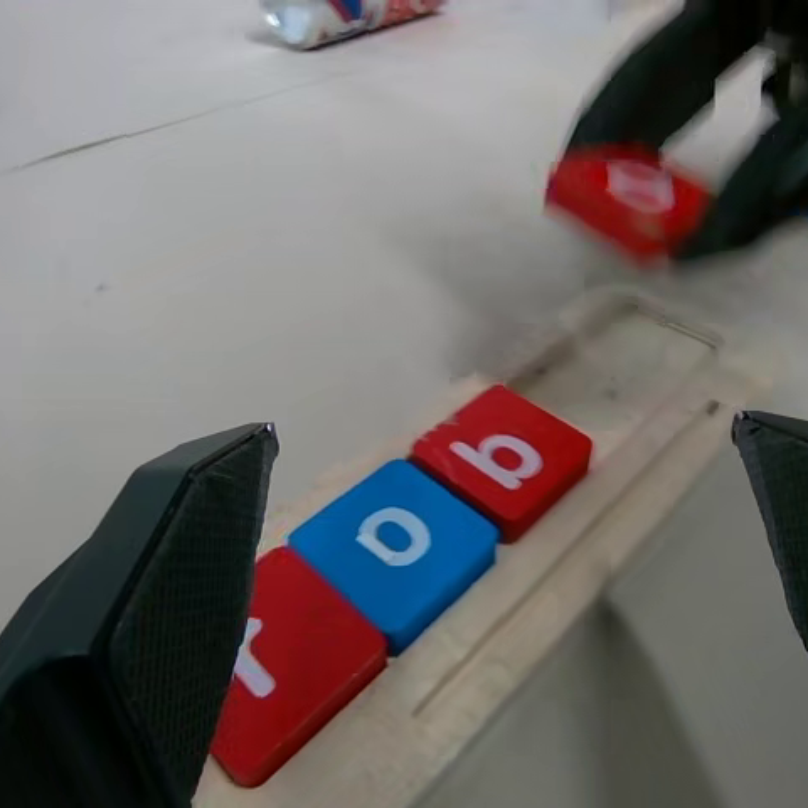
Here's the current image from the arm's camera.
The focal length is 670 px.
[INFO] breadth of the blue tile at [399, 546] (centimetres): 2.9
[INFO] depth of the red block at [504, 453] (centimetres): 14.5
[INFO] camera depth of the blue tile at [399, 546] (centimetres): 12.7
